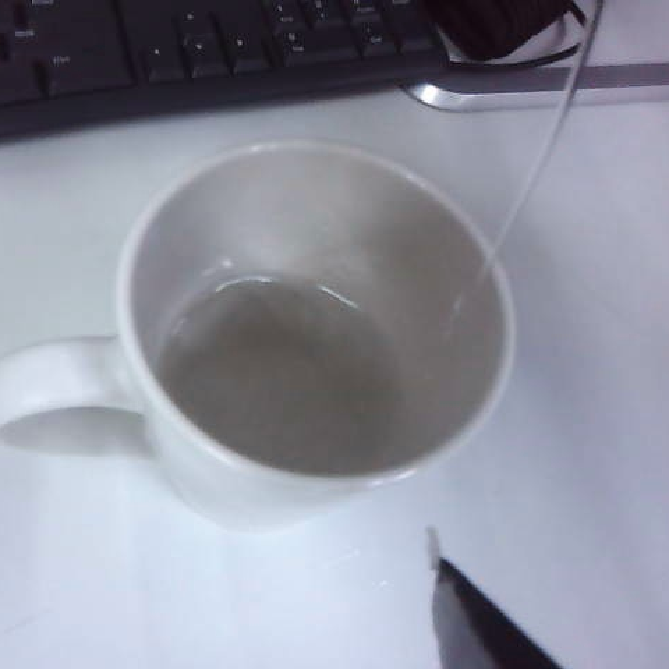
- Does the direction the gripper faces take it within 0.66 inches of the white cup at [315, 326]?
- no
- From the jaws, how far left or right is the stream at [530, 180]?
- Taken left-right from the claw, the stream at [530, 180] is located 5.7 inches to the right.
